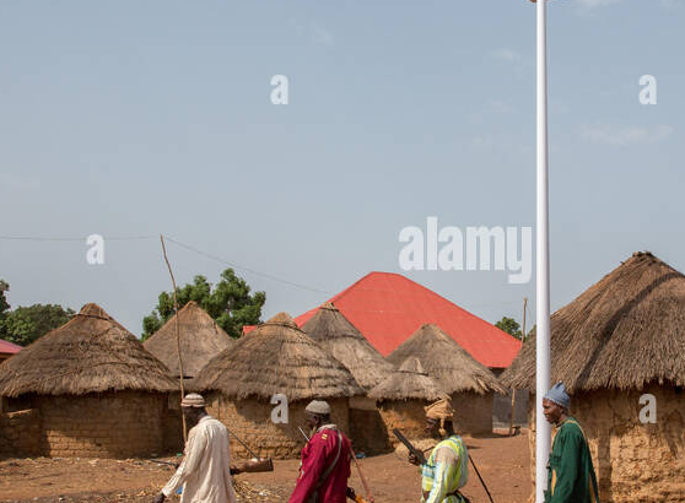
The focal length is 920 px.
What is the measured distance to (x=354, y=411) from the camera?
77.7 feet

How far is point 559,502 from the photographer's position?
257 inches

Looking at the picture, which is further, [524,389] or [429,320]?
[429,320]

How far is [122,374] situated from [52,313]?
4303cm

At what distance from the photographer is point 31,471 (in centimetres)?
1854

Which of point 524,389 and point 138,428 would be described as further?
point 138,428

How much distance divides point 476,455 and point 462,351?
7.74 meters

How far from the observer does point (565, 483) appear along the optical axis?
21.3ft

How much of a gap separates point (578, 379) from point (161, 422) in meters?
12.9

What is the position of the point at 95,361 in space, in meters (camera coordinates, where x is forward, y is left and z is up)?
(21.27, 5.40, -2.48)

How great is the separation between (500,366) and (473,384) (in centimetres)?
1279

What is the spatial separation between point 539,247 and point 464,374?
17434 mm

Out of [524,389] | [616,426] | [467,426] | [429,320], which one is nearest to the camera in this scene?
[616,426]

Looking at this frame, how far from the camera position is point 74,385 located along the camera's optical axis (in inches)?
817

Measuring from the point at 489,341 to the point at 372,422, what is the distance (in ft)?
64.8

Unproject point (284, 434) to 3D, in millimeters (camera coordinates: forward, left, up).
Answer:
(20561, 1254, -4080)

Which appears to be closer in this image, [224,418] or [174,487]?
[174,487]

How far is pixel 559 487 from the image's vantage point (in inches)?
256

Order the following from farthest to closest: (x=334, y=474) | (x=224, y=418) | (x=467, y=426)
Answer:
(x=467, y=426) → (x=224, y=418) → (x=334, y=474)

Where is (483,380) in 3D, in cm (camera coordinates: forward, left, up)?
(2845, -441, -407)

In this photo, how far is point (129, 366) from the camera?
21.4 meters

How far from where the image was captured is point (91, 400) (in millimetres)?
21014

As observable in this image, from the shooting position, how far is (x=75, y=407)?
2103 cm
